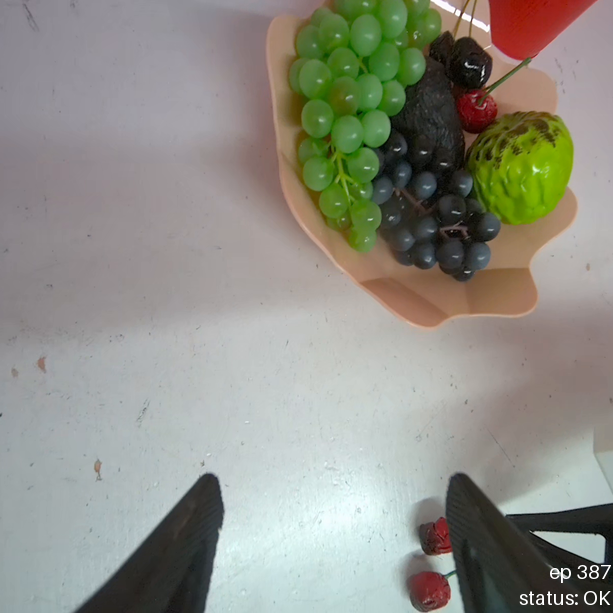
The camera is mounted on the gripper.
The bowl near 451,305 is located 0.178 meters from the end effector's fingertips.
